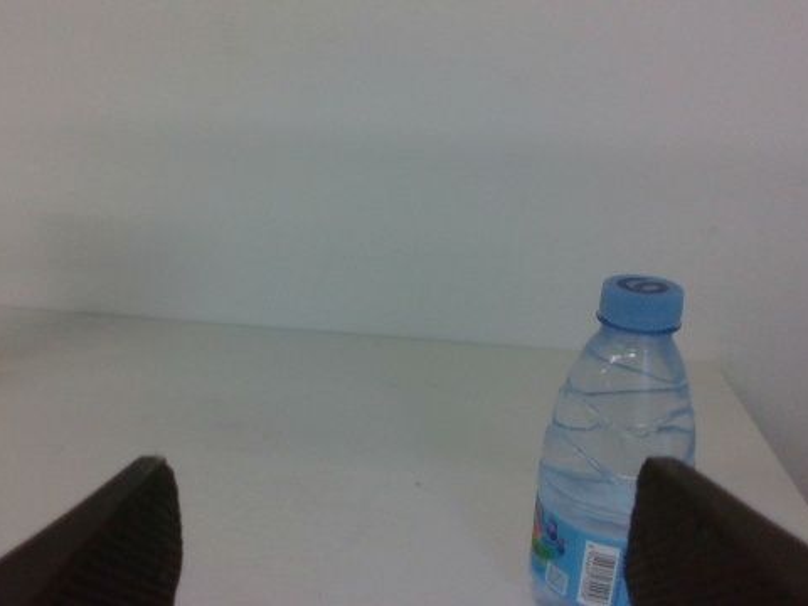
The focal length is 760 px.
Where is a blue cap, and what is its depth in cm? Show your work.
Pixel: (642, 303)
Opposite edges: (601, 298), (681, 308)
Span in the image = sqrt((681 - 601)^2 + (308 - 298)^2) = 81 px
True span ≈ 3.1 cm
Depth = focal length * true span / span in the image = 760 * 3.1 / 81 = 29.1 cm
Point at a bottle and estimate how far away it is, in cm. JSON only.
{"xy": [623, 421], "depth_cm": 31.1}
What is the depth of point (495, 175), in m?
0.608
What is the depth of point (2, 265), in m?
0.697
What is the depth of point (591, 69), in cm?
57.0
